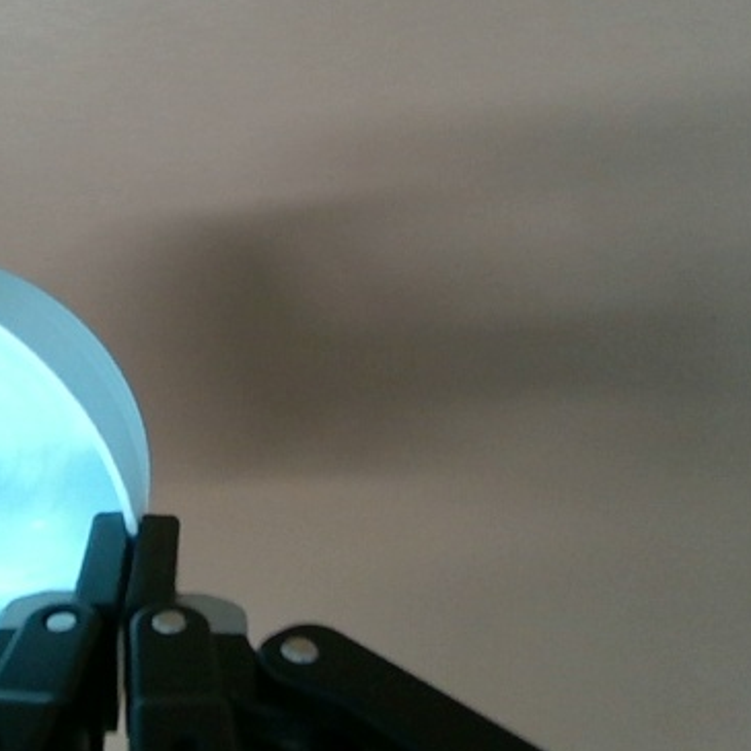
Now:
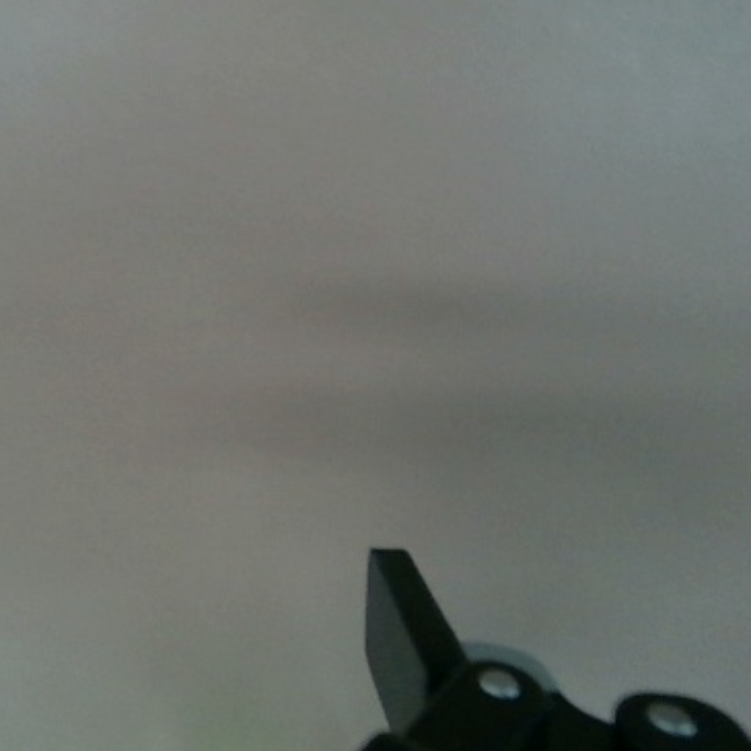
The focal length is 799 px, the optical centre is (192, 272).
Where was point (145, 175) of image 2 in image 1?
[459, 389]
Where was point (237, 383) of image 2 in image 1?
[635, 671]
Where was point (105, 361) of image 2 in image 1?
[422, 651]
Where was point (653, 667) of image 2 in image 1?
out of view
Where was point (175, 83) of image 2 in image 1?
[498, 242]
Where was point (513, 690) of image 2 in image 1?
on the gripper
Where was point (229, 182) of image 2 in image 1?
[601, 382]
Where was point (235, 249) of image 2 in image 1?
[619, 482]
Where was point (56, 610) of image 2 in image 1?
out of view
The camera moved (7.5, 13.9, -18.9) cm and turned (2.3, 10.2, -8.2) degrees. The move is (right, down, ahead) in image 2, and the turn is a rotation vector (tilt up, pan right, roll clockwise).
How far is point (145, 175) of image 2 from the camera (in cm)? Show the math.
In image 1: (459, 389)
Lens distortion: small
Without the rotation = (459, 389) rotated by (-2.3, -10.2, 8.2) degrees = (289, 442)
Parallax in y = 442 - 175 = 267 px
Pixels from centre = 442 - 272 = 170 px
Depth = (focal length * move down - pixels from centre * move ahead) / parallax = (799 * 13.9 - 170 * (-18.9)) / 267 = (11106.1 - (-3213)) / 267 = 14319.1 / 267 = 53.6 cm
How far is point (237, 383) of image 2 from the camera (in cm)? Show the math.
In image 1: (635, 671)
Lens distortion: small
Without the rotation = (635, 671) rotated by (-2.3, -10.2, 8.2) degrees = (413, 728)
Parallax in y = 728 - 383 = 345 px
Pixels from centre = 728 - 272 = 456 px
Depth = (focal length * move down - pixels from centre * move ahead) / parallax = (799 * 13.9 - 456 * (-18.9)) / 345 = (11106.1 - (-8618.4)) / 345 = 19724.5 / 345 = 57.2 cm
